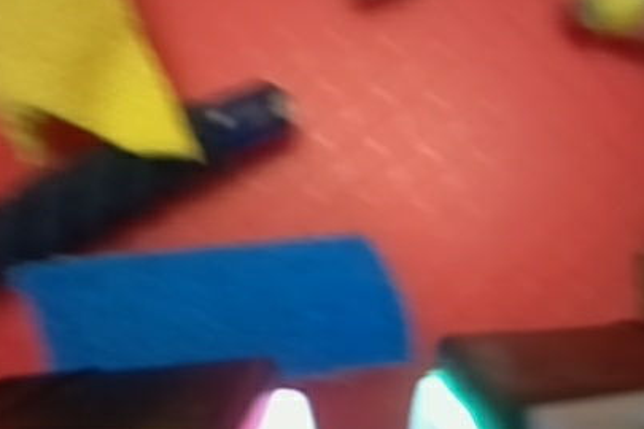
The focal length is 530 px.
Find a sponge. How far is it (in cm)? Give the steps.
Pixel: (213, 307)
Endpoints: (40, 326), (402, 300)
Size in pixels = √((402 - 40)² + (326 - 300)²) = 363 px
Physical size ≈ 7.1 cm
Depth = focal length × physical size / size in pixels = 530 × 7.1 / 363 = 10.4 cm
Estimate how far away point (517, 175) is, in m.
0.118
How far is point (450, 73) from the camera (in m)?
0.119
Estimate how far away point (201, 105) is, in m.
0.110
